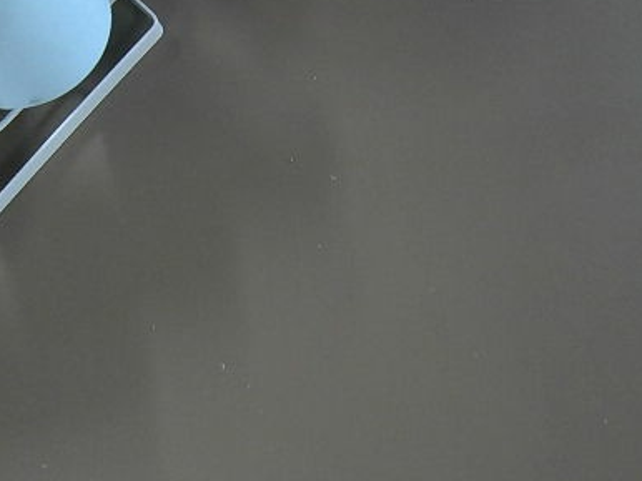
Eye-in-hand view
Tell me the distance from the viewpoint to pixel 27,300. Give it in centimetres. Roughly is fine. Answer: About 39 cm.
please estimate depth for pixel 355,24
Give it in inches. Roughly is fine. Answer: Somewhere near 16 in.
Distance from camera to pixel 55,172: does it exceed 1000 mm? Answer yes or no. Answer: No.
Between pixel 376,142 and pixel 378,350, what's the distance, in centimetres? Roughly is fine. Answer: It comes to 11 cm.
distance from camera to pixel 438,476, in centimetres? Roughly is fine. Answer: I'd say 39 cm.
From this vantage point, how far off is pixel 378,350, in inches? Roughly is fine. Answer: 15 in from the camera.
